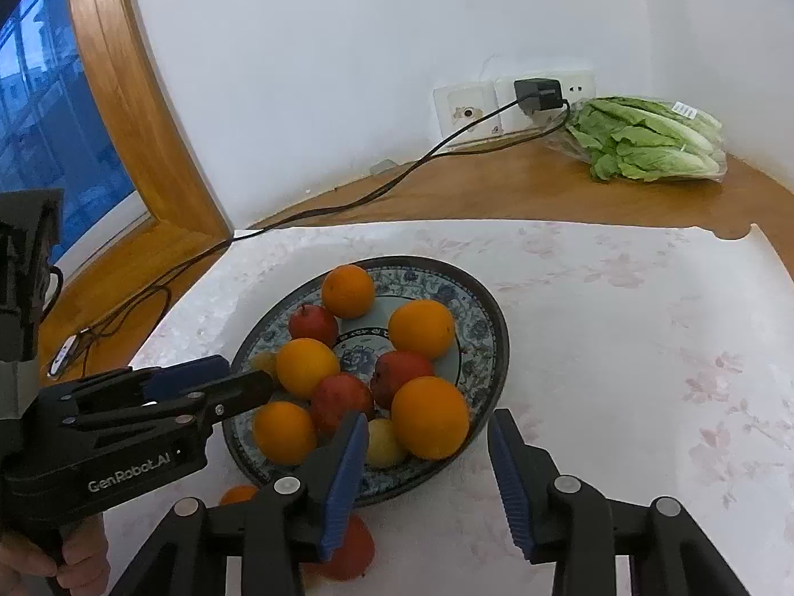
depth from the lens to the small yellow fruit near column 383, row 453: 14.3cm.
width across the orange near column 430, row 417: 3.2cm.
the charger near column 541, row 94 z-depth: 35.3cm.
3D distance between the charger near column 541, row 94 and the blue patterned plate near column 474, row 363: 37.4cm.
